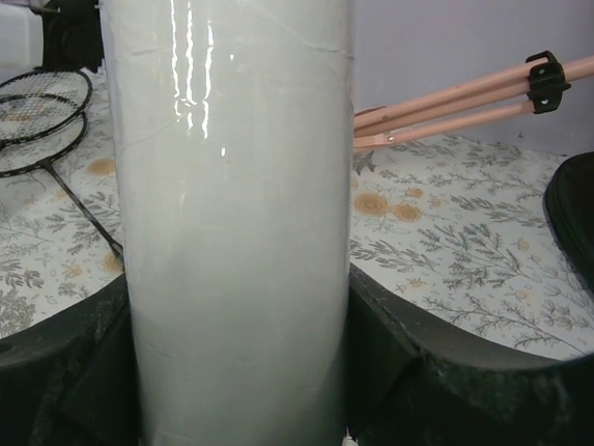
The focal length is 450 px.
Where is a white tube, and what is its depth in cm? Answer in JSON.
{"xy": [225, 28], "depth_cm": 8.2}
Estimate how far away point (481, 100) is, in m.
0.474
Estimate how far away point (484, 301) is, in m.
0.420
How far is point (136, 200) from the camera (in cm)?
9.4
